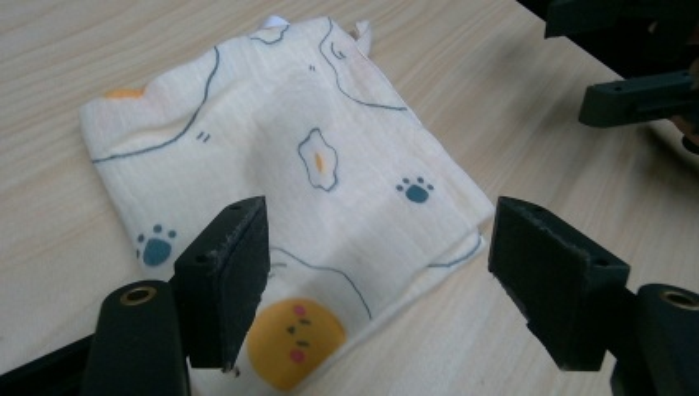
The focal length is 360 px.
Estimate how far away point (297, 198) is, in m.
0.16
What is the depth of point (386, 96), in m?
0.20
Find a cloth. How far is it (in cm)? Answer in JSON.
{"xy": [277, 119], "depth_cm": 17.3}
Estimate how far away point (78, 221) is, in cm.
14.3
